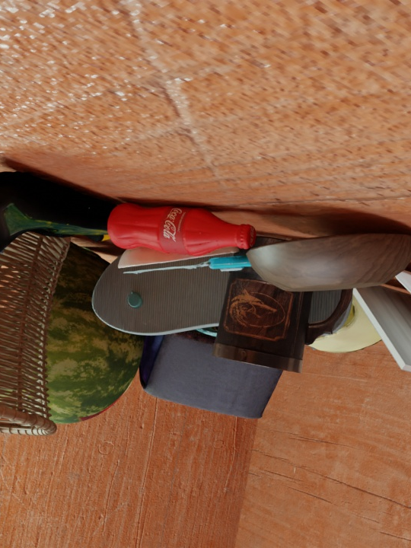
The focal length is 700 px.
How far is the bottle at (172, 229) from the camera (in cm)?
52.4
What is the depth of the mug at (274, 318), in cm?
61.7
